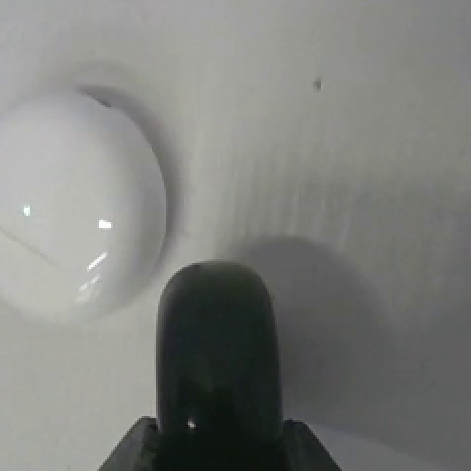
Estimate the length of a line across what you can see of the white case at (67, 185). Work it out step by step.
Real span ~ 4.9 cm
Edge pixels: (67, 90), (67, 323)
Apparent span = 323 - 90 = 233 px
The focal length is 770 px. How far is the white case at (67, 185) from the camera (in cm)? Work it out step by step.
Distance from the camera = focal length * real span / apparent span = 770 * 4.9 / 233 = 16.2 cm
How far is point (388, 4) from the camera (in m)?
0.136
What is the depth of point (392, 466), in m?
0.150
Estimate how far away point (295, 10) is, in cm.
14.5
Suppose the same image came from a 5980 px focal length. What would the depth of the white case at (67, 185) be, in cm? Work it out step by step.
Distance from the camera = focal length * real span / apparent span = 5980 * 4.9 / 233 = 125.8 cm
